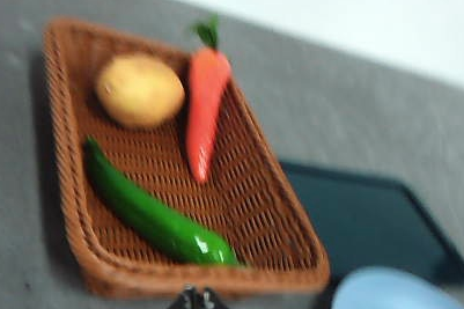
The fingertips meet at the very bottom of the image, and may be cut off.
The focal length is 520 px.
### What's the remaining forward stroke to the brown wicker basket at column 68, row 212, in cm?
17.7 centimetres

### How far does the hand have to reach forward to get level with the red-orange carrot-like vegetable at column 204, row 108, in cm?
37.4 centimetres

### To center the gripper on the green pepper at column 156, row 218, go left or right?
left

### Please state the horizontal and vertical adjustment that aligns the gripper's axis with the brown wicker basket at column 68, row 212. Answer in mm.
left by 77 millimetres, down by 45 millimetres

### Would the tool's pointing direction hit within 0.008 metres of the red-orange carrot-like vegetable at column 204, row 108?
no

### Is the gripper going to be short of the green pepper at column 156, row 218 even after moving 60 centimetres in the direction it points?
no

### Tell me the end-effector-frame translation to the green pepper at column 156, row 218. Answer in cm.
left by 3.0 centimetres, down by 7.2 centimetres, forward by 23.3 centimetres

